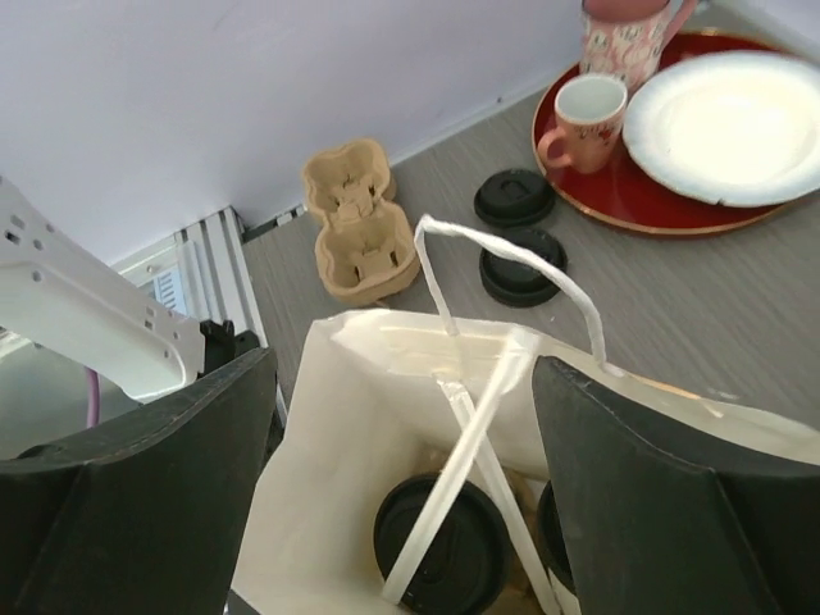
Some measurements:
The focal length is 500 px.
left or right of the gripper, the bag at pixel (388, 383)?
left
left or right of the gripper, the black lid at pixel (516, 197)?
right
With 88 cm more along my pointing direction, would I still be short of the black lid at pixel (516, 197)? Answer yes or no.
No.
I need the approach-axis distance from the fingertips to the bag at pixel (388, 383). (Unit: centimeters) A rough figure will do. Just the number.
7
